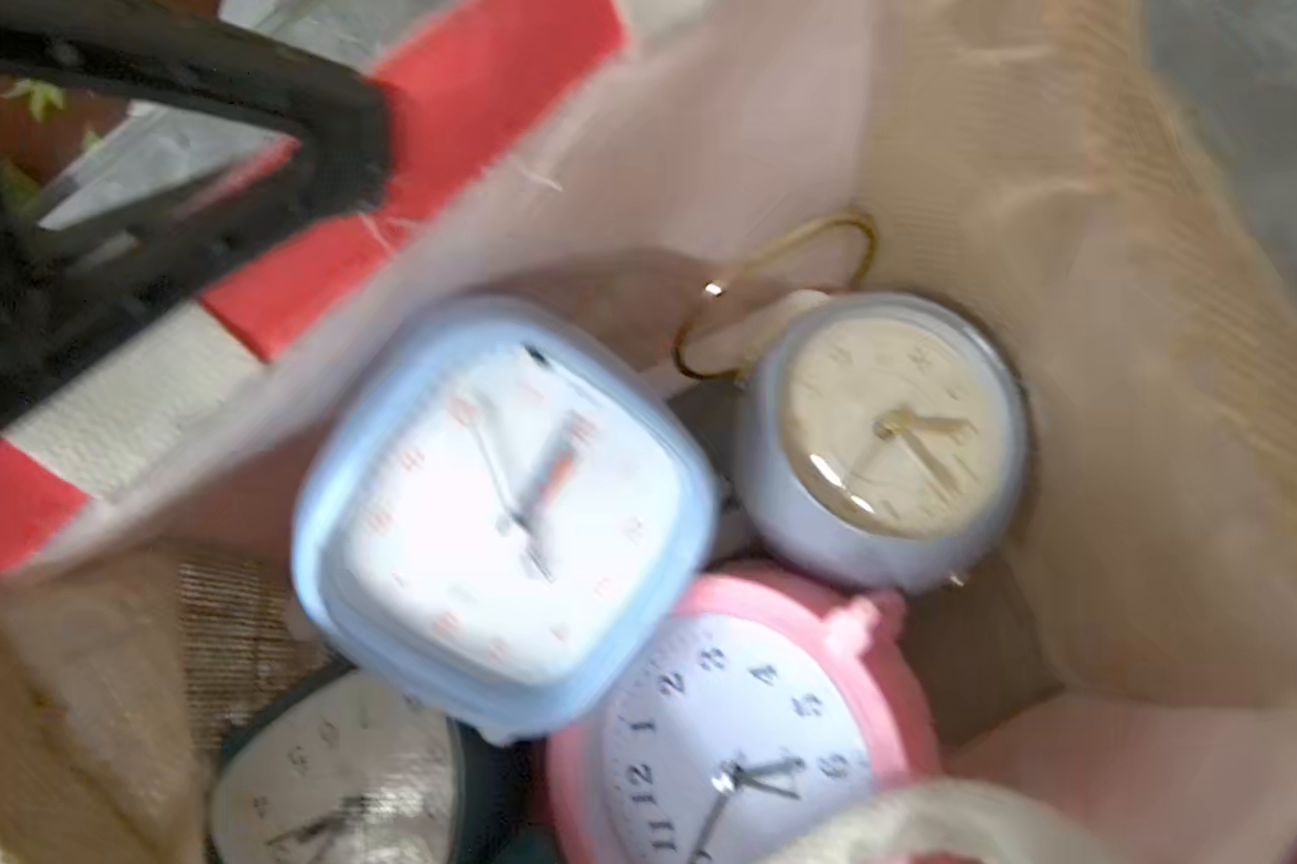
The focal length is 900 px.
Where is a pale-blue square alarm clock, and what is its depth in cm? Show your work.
Pixel: (505, 511)
Opposite edges: (386, 678), (616, 362)
Apparent size = √((616 - 386)² + (678 - 362)²) = 391 px
Physical size ≈ 8.9 cm
Distance = focal length · physical size / apparent size = 900 · 8.9 / 391 = 20.5 cm
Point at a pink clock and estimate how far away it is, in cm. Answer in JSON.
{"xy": [737, 748], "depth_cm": 25.1}
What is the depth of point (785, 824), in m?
0.24
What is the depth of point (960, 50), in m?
0.18
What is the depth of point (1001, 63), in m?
0.17
